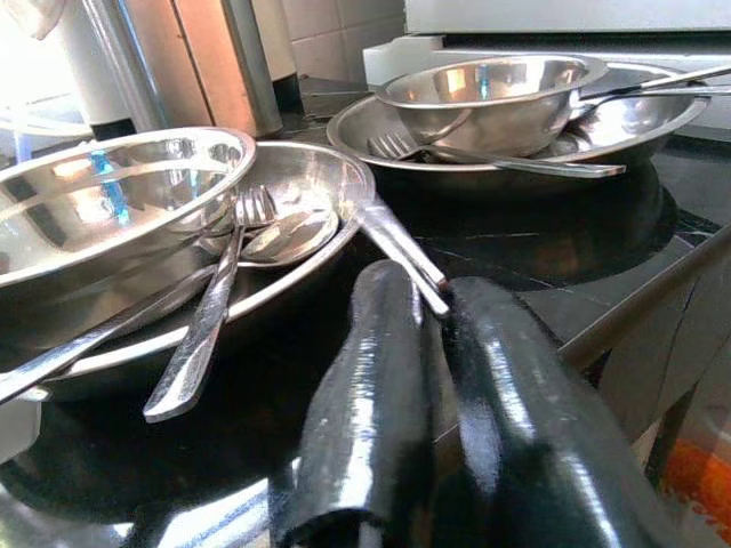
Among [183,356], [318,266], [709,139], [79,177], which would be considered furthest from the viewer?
[709,139]

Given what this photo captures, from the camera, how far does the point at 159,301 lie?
0.16 metres

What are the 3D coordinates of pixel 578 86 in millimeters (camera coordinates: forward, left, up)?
(222, -102, 90)

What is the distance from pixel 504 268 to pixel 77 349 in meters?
0.15

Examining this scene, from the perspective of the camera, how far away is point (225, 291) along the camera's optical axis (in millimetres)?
146

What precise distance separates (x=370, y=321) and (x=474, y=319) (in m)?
0.02

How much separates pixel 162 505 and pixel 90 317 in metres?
0.07

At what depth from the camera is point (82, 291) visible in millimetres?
147

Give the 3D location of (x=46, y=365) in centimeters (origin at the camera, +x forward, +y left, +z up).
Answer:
(12.0, 8.6, -2.6)

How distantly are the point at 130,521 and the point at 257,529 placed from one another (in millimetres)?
35

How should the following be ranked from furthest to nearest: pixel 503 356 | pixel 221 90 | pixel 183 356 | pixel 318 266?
pixel 221 90 > pixel 318 266 > pixel 183 356 > pixel 503 356

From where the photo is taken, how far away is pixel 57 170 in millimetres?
214

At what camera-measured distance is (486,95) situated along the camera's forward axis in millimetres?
288

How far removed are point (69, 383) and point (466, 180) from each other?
167 mm

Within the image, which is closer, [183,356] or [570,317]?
[183,356]

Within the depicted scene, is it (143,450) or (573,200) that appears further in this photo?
(573,200)

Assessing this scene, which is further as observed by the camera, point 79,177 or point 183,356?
point 79,177

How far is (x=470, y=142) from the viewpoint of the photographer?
0.25 meters

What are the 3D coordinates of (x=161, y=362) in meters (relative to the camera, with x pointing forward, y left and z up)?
(0.129, 0.059, -0.026)

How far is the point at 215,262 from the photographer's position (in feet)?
0.60

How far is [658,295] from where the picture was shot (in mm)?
163

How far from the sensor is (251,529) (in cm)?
10.9

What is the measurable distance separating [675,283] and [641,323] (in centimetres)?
2.2
